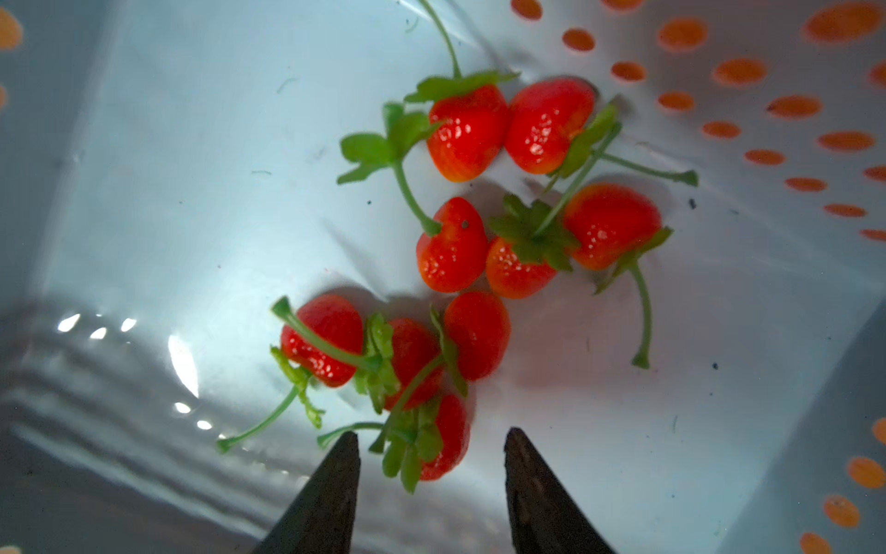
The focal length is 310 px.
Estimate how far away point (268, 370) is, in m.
0.11
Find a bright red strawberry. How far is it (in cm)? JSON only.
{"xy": [552, 108], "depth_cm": 8.6}
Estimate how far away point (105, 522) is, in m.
0.11
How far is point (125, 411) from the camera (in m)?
0.11
